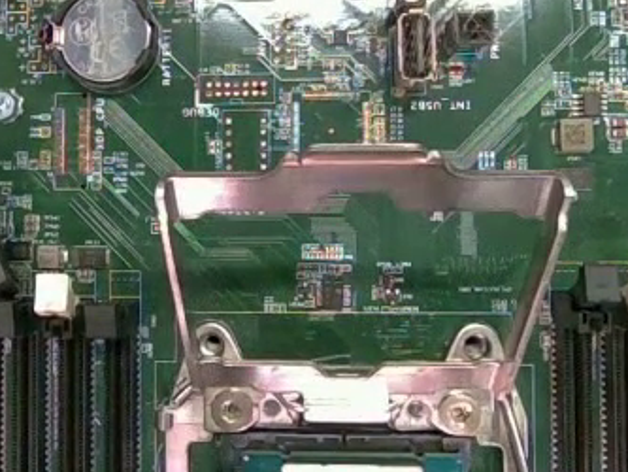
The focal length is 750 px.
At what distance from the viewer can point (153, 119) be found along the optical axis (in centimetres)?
16.1

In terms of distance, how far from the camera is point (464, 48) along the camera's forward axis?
16.1 cm

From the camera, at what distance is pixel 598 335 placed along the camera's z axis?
16.0 cm

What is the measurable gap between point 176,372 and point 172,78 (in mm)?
64

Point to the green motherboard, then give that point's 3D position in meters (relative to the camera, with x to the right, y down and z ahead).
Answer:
[623, 78], at (0.065, -0.034, 0.163)

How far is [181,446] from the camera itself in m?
0.161

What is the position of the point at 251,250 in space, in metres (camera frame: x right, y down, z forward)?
(-0.014, 0.003, 0.162)

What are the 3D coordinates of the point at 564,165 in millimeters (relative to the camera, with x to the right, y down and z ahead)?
(53, -15, 163)

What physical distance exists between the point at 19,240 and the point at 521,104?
11.3 cm

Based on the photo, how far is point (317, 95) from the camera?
162 millimetres

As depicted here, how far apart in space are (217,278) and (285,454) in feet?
0.126

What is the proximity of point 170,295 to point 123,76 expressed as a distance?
4.8 cm

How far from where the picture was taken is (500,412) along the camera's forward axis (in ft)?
0.530

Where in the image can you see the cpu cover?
(359, 180)

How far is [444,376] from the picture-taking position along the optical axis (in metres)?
0.157

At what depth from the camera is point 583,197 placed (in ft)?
0.534
